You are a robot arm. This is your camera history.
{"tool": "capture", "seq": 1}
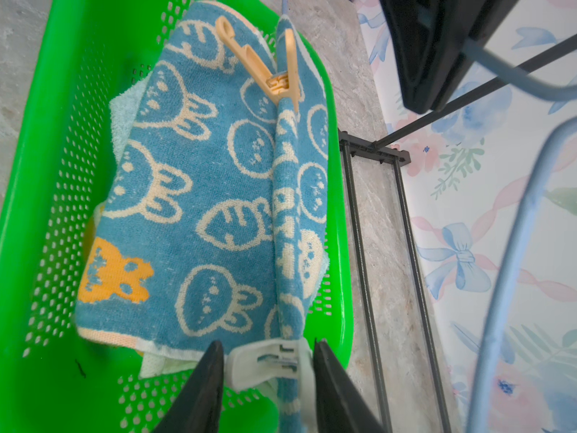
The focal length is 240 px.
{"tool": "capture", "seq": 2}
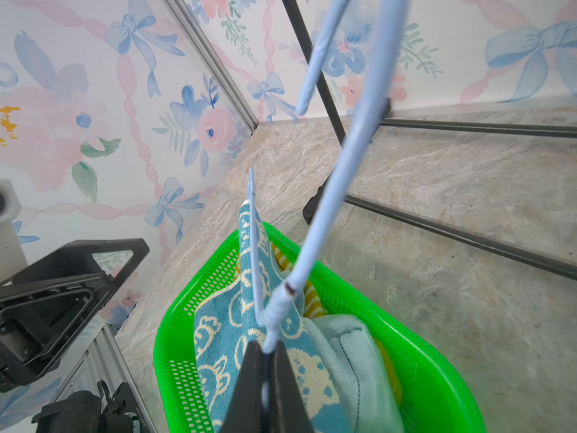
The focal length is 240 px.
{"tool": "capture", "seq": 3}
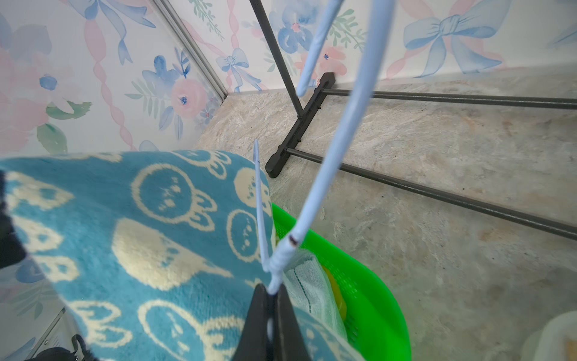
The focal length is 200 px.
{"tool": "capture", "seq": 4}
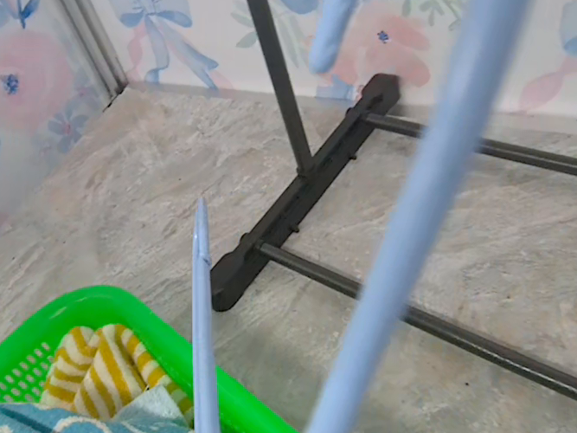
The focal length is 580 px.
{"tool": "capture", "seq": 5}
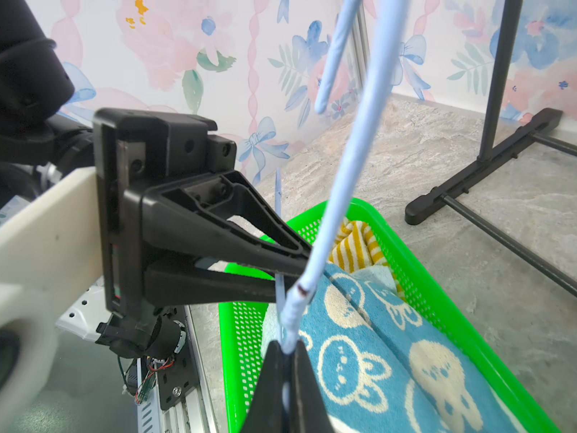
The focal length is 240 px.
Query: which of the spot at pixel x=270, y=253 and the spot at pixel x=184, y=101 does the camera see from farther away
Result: the spot at pixel x=184, y=101
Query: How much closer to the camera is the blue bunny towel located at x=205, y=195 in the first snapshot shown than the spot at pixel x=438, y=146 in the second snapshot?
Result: 27.6 cm
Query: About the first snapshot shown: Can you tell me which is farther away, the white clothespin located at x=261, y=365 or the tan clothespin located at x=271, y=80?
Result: the tan clothespin
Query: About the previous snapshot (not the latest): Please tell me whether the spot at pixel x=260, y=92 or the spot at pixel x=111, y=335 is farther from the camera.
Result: the spot at pixel x=260, y=92
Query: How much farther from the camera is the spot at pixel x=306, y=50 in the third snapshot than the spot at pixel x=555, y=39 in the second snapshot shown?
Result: 16.5 cm
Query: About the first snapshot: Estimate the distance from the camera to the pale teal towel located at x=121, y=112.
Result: approximately 18.4 cm
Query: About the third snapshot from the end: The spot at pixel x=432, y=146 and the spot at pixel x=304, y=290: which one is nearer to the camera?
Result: the spot at pixel x=304, y=290
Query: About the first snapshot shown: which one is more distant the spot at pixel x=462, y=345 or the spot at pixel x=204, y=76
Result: the spot at pixel x=462, y=345
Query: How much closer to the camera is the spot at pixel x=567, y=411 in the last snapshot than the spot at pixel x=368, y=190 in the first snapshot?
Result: 27.5 cm
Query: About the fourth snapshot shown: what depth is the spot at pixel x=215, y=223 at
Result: approximately 62.0 cm
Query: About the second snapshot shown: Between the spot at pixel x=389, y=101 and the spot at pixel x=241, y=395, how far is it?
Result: approximately 61.2 cm
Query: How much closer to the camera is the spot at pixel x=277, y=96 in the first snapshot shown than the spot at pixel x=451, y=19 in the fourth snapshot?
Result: 44.6 cm
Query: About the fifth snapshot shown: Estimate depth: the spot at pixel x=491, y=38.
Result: approximately 44.0 cm
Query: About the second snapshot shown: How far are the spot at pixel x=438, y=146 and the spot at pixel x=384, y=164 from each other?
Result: approximately 9.0 cm
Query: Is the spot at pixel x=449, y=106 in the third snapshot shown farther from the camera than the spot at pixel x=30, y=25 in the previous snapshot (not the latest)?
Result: no
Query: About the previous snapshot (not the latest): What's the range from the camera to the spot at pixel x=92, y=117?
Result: approximately 91.8 cm
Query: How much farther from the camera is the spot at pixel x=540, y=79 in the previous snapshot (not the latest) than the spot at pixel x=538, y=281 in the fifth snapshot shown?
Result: 29.7 cm
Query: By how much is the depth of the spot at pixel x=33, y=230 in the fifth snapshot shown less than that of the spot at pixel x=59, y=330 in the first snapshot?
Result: 7.7 cm
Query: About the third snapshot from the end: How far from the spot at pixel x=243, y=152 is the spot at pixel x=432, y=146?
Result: approximately 42.1 cm
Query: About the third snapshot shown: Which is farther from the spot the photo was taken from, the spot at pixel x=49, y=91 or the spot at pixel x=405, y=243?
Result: the spot at pixel x=49, y=91
